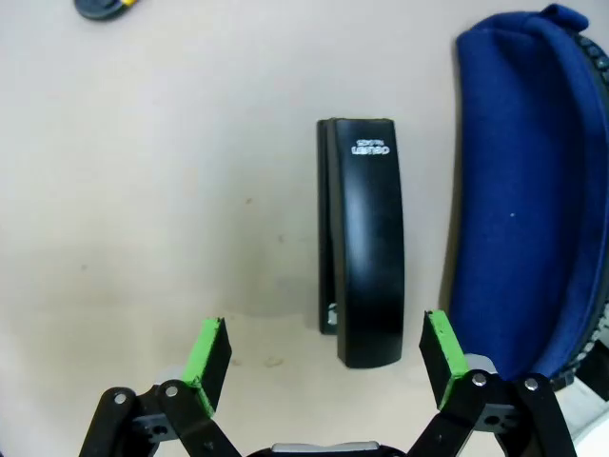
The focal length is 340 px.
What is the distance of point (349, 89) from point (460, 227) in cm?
10.4

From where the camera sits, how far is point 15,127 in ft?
0.460

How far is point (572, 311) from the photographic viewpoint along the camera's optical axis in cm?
12.8

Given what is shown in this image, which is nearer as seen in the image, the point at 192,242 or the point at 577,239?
the point at 577,239

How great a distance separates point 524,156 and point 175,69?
0.183 meters

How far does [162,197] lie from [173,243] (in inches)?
0.97

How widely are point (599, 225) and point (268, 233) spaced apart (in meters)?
0.165

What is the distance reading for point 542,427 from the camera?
63mm

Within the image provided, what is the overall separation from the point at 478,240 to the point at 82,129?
22.0 cm

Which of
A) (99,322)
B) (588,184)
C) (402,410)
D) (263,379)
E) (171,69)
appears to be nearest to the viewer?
(588,184)

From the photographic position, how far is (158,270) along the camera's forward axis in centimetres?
17.5

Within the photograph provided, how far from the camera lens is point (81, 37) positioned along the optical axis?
0.137m

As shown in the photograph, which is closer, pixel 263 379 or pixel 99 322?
pixel 99 322

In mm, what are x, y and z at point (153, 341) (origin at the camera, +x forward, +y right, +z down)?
(184, -88, 62)

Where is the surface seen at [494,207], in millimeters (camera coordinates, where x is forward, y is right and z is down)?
(165, 101, -15)

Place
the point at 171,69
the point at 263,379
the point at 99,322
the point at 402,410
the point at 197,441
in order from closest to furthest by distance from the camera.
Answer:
the point at 197,441
the point at 171,69
the point at 99,322
the point at 263,379
the point at 402,410

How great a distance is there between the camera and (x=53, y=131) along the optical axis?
147mm

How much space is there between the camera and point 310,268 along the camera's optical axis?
0.618 feet

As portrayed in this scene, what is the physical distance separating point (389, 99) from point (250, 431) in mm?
227

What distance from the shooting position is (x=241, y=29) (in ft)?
0.498

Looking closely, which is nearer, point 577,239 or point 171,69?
point 577,239

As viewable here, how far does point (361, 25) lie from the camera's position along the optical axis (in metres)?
0.160

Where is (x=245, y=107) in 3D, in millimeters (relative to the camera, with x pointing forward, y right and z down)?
(162, -29, -63)
